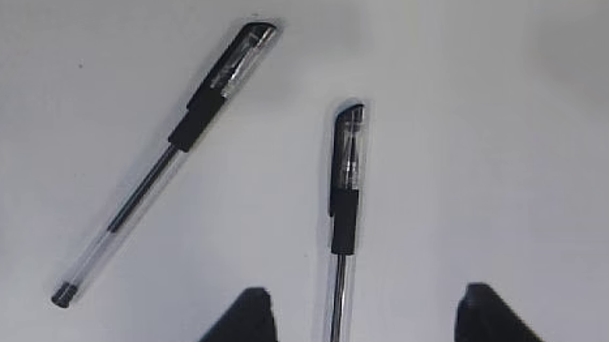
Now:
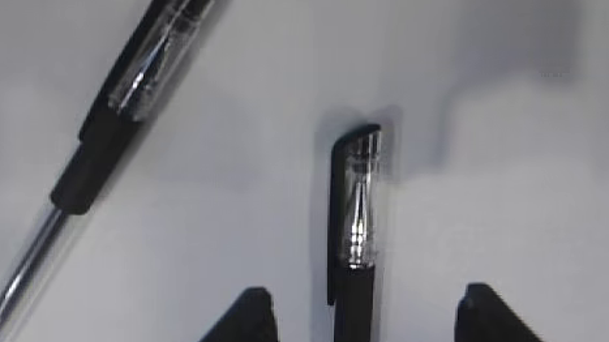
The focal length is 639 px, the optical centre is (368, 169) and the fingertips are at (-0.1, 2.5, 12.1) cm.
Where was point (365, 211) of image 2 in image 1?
[354, 155]
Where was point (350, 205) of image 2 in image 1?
[345, 152]
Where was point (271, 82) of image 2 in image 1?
[303, 78]
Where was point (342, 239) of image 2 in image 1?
[340, 172]
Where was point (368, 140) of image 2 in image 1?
[357, 113]
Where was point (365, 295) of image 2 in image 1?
[353, 208]
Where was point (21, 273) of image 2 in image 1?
[141, 188]
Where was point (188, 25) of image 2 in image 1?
[260, 45]
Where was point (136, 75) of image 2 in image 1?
[230, 72]
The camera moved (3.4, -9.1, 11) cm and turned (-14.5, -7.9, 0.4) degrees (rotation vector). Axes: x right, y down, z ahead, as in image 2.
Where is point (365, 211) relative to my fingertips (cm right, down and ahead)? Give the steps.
Same point in image 1: (354, 155)
Lens distortion: small
Corrected for the turn = (354, 155) rotated by (14.5, 7.9, -0.4) degrees = (443, -12)
Parallax in y = -12 − 211 = -223 px
Pixels from centre = -12 − 169 = -181 px
Depth = (focal length × move down − pixels from centre × move ahead) ÷ parallax = (639 × (-9.1) − (-181) × 11) ÷ (-223) = (-5814.9 − (-1991)) ÷ (-223) = -3823.9 ÷ (-223) = 17.1 cm
Right of the camera = (x − centre x) × depth ÷ focal length = (365 − 368) × 17.1 ÷ 639 = -0.1 cm
Down from the camera = (y − centre y) × depth ÷ focal length = (211 − 169) × 17.1 ÷ 639 = 1.1 cm
From the fingertips = (right, down, depth) − fingertips = (-0.1, 1.1, 17.1) − (-0.1, 2.5, 12.1) = (0.0, -1.4, 5.0) cm
Between the fingers? no
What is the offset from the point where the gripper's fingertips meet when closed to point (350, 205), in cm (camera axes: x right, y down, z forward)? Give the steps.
Same point in image 1: (345, 152)
Lens distortion: small
Corrected for the turn = (345, 152) rotated by (14.5, 7.9, -0.4) degrees = (434, -15)
Parallax in y = -15 − 205 = -220 px
Pixels from centre = -15 − 169 = -184 px
Depth = (focal length × move down − pixels from centre × move ahead) ÷ parallax = (639 × (-9.1) − (-184) × 11) ÷ (-220) = (-5814.9 − (-2024)) ÷ (-220) = -3790.9 ÷ (-220) = 17.2 cm
Right of the camera = (x − centre x) × depth ÷ focal length = (350 − 368) × 17.2 ÷ 639 = -0.5 cm
Down from the camera = (y − centre y) × depth ÷ focal length = (205 − 169) × 17.2 ÷ 639 = 1.0 cm
From the fingertips = (right, down, depth) − fingertips = (-0.5, 1.0, 17.2) − (-0.1, 2.5, 12.1) = (-0.4, -1.5, 5.1) cm
Between the fingers? no
